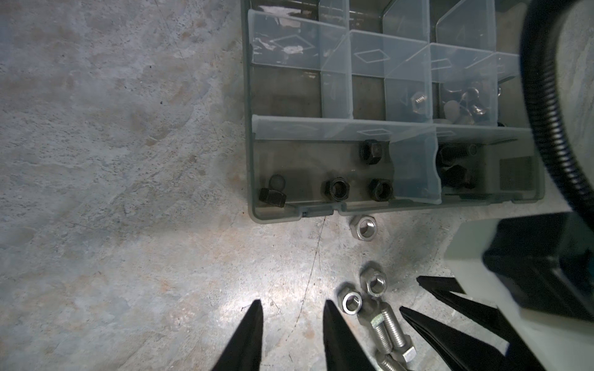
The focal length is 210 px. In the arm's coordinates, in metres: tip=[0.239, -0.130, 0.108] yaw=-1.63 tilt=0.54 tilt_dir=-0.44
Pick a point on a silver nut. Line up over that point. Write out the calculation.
Silver nut: at (363, 226)
Where the gripper would land: (266, 253)
Error right in the image ≈ 0.101 m
Error up in the image ≈ 0.020 m
Image right, in the arm's axes = (cos(yaw), sin(yaw)) = (cos(-1.63), sin(-1.63)) = (-0.059, -0.998)
Image up, in the arm's axes = (-sin(yaw), cos(yaw)) = (0.998, -0.059)
Move = error right · image right + error up · image up = 0.101 · (-0.059, -0.998) + 0.020 · (0.998, -0.059) = (0.014, -0.102) m
Goal = tip + move = (0.239, -0.130) + (0.014, -0.102) = (0.253, -0.232) m
Length of the move = √(0.014² + (-0.102)²) = 0.103 m
Lined up before the move (within 0.02 m)? 0.103 ≥ 0.02, so no
